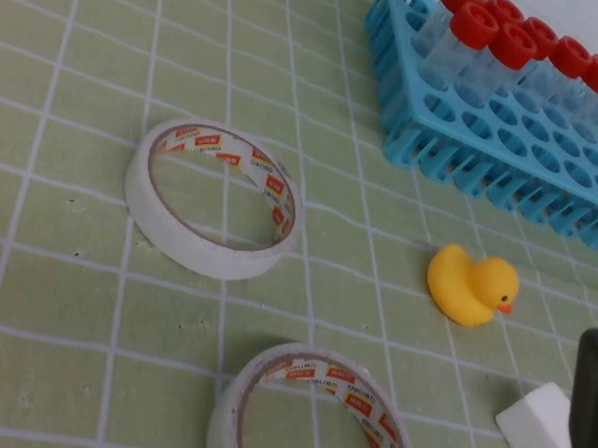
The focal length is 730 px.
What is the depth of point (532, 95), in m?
0.590
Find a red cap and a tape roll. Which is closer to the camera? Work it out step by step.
Red cap: pixel (472, 24), depth ≈ 51.1 cm
Tape roll: pixel (199, 253), depth ≈ 36.7 cm
Depths: 36.7 < 51.1
Answer: tape roll
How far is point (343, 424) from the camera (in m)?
0.368
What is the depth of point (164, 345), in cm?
33.8
